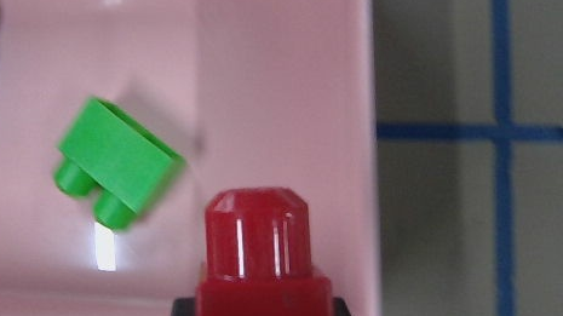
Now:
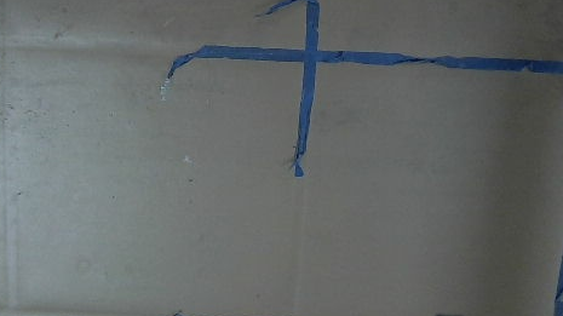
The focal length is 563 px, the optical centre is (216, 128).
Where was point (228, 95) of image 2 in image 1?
out of view
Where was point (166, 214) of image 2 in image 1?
out of view
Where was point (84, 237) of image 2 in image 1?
out of view
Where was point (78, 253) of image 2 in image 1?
out of view
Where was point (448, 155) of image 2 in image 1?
out of view
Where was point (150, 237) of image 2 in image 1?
out of view
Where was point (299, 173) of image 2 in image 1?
out of view
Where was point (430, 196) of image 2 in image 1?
out of view
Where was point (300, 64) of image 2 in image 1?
out of view
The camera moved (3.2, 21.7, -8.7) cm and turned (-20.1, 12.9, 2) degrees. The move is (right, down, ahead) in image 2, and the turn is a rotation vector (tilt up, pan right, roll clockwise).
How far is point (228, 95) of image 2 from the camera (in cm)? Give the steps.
Match in image 1: out of view, so can't triangulate
Estimated depth ~ 46.8 cm
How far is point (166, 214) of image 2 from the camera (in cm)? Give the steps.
Match in image 1: out of view, so can't triangulate
Estimated depth ~ 48.8 cm
